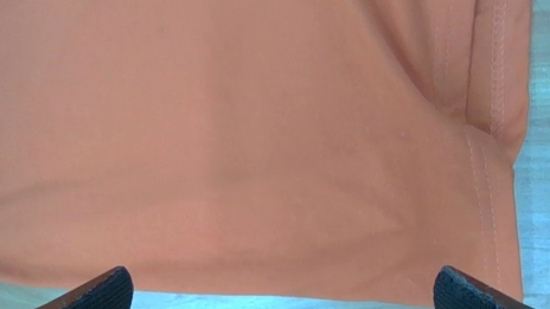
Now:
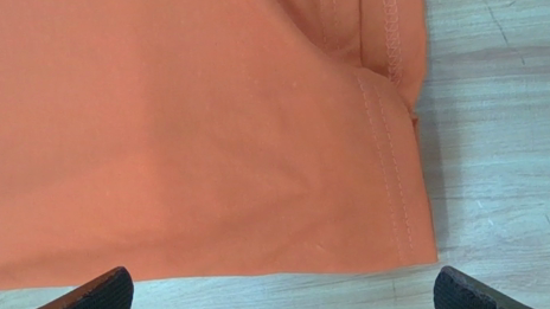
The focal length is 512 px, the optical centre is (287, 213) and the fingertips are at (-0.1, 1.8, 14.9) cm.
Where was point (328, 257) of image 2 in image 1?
[418, 291]
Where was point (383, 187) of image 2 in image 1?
[478, 233]
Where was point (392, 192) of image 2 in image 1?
[487, 238]
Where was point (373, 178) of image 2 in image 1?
[469, 223]
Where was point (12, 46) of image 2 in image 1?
[153, 80]
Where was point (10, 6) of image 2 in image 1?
[156, 46]
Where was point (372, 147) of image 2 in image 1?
[471, 196]
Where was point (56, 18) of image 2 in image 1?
[195, 59]
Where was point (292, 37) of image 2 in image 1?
[405, 92]
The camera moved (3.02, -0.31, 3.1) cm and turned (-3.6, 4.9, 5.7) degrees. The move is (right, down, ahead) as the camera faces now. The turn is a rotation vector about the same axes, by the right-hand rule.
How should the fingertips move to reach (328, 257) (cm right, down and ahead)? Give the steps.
Same point in image 1: (418, 291)
Lens distortion: small
With the camera's turn undone = (418, 291) rotated by (3.6, -4.9, -5.7) degrees = (377, 246)
Parallax in x = 377 - 328 = 49 px
Pixels from centre = 377 - 287 = 90 px
Depth = (focal length * move right - pixels from centre * move ahead) / parallax = (512 * 3.02 - 90 * 3.1) / 49 = (1546.24 - 279) / 49 = 1267.24 / 49 = 25.9 cm
Right of the camera = (x - centre x) * depth / focal length = (328 - 287) * 25.9 / 512 = 2.1 cm
Down from the camera = (y - centre y) * depth / focal length = (257 - 213) * 25.9 / 512 = 2.2 cm
Offset = (right, down, depth) - fingertips = (2.1, 2.2, 25.9) - (-0.1, 1.8, 14.9) = (2.2, 0.4, 11.0) cm
Between the fingers? no
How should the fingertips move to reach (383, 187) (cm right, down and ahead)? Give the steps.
Same point in image 1: (478, 233)
Lens distortion: small
With the camera's turn undone = (478, 233) rotated by (3.6, -4.9, -5.7) degrees = (429, 184)
Parallax in x = 429 - 383 = 46 px
Pixels from centre = 429 - 287 = 142 px
Depth = (focal length * move right - pixels from centre * move ahead) / parallax = (512 * 3.02 - 142 * 3.1) / 46 = (1546.24 - 440.2) / 46 = 1106.04 / 46 = 24.0 cm
Right of the camera = (x - centre x) * depth / focal length = (383 - 287) * 24.0 / 512 = 4.5 cm
Down from the camera = (y - centre y) * depth / focal length = (187 - 213) * 24.0 / 512 = -1.2 cm
Offset = (right, down, depth) - fingertips = (4.5, -1.2, 24.0) - (-0.1, 1.8, 14.9) = (4.6, -3.0, 9.1) cm
Between the fingers? no
